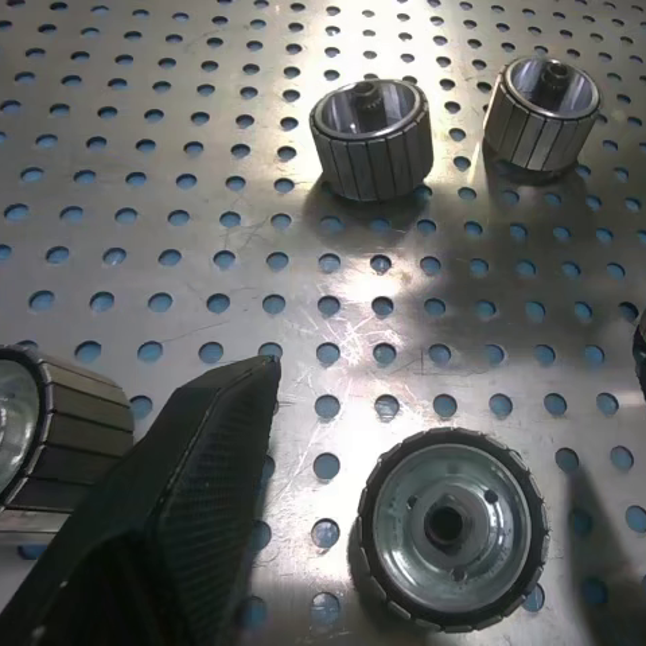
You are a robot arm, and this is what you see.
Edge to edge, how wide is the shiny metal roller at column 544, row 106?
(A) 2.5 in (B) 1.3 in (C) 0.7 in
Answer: B
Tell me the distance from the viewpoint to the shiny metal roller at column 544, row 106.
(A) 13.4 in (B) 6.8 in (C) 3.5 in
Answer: B
